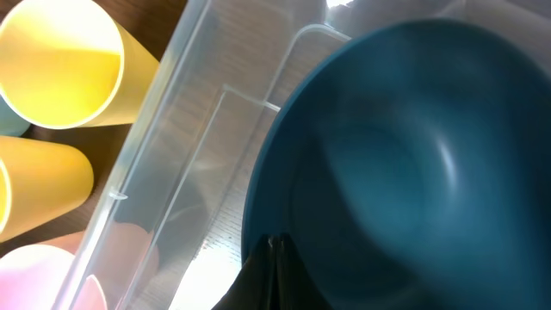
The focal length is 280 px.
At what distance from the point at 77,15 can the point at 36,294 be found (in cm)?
18.0

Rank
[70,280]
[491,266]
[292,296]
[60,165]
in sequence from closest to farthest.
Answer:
[292,296], [70,280], [491,266], [60,165]

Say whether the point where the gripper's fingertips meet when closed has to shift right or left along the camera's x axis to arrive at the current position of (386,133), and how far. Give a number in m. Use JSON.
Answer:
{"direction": "right", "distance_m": 0.066}

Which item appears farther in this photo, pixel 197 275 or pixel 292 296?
pixel 197 275

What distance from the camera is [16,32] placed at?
15.4cm

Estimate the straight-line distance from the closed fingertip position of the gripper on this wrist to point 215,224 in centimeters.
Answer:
15.0

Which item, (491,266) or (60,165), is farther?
(60,165)

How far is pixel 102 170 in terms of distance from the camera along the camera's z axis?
0.240 meters

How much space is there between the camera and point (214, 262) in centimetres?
23.6

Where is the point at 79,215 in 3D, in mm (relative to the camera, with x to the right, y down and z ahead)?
(-171, 55, 244)

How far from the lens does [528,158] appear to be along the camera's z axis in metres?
0.143

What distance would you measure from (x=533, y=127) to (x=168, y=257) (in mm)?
263

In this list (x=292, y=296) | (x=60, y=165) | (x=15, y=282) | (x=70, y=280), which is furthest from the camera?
(x=60, y=165)

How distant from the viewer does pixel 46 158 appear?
19.2cm

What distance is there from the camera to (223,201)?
23.4 cm

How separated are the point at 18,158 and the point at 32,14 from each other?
0.277 ft

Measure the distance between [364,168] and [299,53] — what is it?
0.370 feet

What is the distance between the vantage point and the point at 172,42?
9.8cm

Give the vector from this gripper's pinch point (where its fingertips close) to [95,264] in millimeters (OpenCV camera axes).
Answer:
(-68, 8, 11)

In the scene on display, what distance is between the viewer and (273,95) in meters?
0.226

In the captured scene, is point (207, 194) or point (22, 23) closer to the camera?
point (22, 23)

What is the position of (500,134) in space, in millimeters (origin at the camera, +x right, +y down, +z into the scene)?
(121, -10, 147)

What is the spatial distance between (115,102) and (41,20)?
6.3 centimetres

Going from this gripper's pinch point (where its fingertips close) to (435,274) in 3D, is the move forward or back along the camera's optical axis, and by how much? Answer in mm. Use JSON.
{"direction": "forward", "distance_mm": 55}

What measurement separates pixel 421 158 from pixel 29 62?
0.236m

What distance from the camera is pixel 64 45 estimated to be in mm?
177

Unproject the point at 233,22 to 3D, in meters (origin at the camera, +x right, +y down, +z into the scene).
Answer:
(-0.032, -0.107, 0.227)
